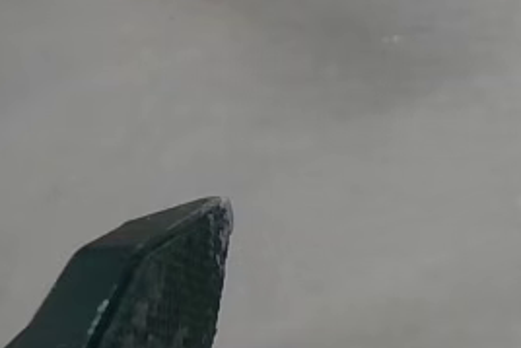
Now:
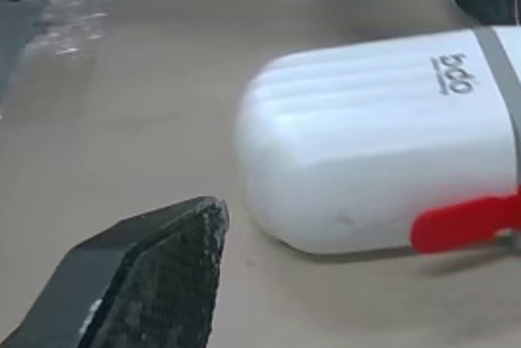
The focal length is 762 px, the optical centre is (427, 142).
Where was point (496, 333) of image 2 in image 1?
out of view
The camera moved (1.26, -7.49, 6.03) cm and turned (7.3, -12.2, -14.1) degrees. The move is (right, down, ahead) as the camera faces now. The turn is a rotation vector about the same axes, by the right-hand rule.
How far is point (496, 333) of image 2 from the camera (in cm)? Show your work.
In image 1: out of view, so can't triangulate
Estimated depth ≈ 18.6 cm
